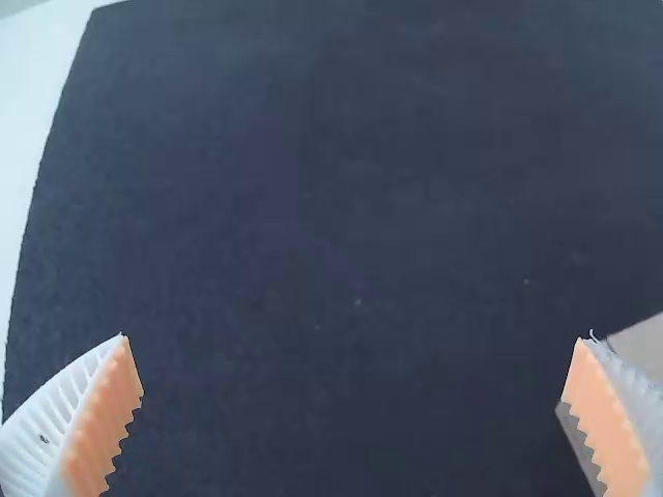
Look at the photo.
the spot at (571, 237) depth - 17.7 in
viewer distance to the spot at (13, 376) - 14.0 in
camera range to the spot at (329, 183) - 18.9 in
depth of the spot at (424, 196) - 18.7 in
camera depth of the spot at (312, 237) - 17.5 in
